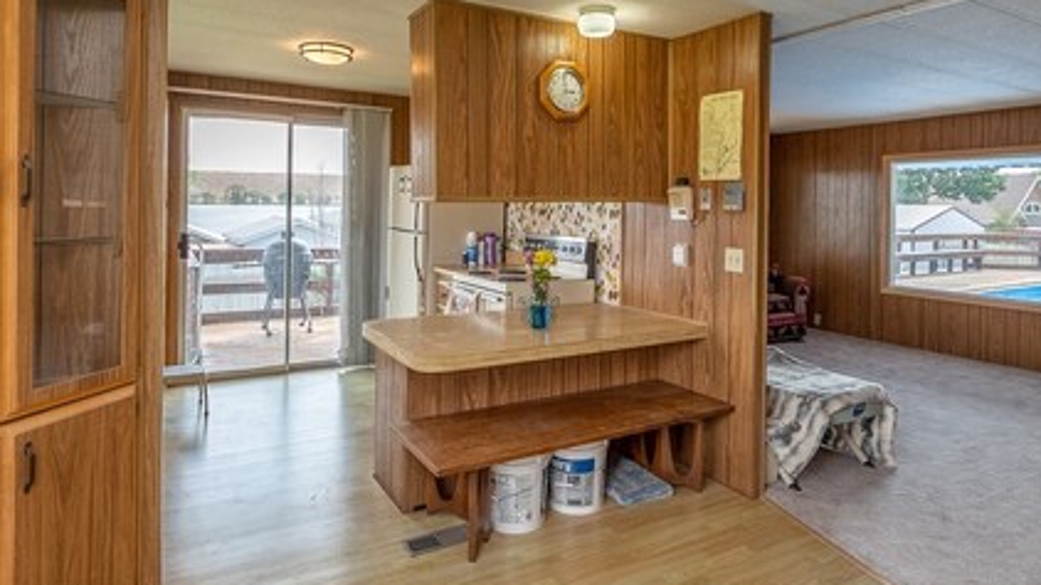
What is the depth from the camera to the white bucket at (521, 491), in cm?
293.8
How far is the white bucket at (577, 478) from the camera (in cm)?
311.3
